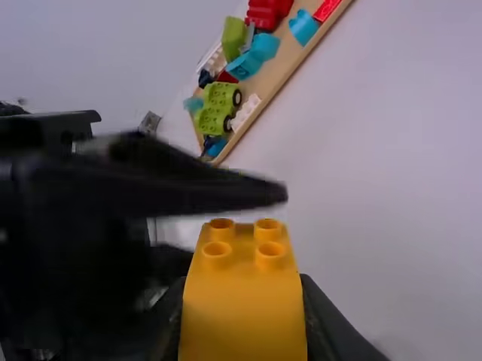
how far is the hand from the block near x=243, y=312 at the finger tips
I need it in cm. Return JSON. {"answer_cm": 2.2}
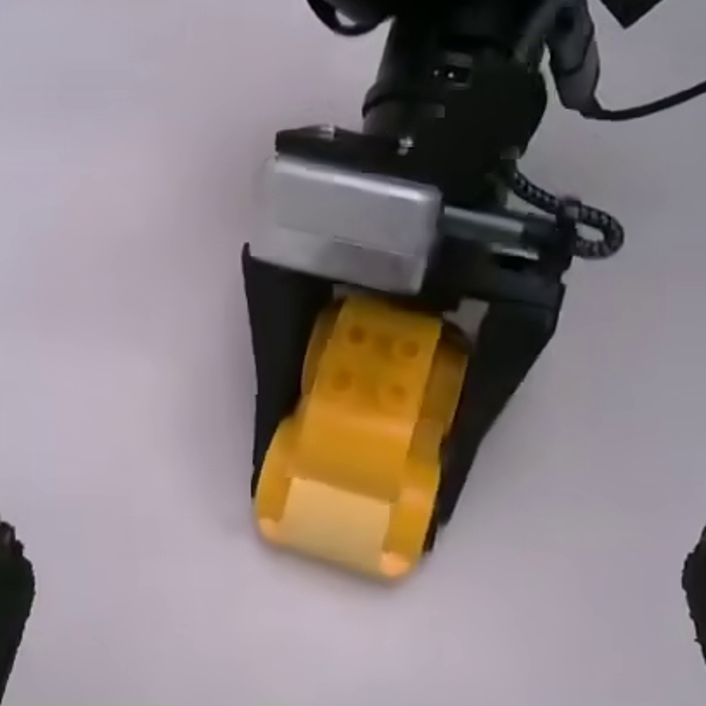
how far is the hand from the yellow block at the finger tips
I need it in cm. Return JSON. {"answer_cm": 11.6}
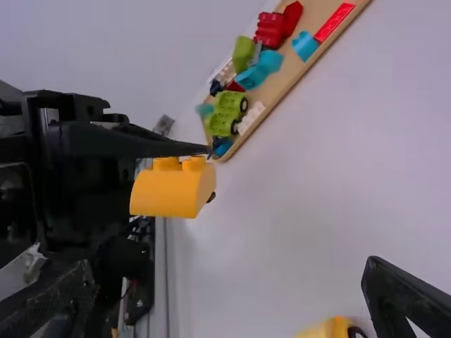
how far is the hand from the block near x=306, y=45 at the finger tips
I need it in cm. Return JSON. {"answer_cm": 42.6}
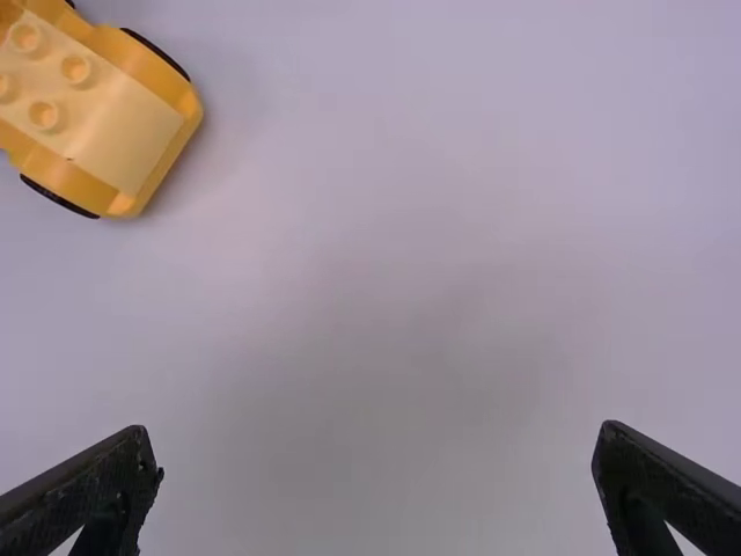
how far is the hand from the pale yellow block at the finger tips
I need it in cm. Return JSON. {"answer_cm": 13.3}
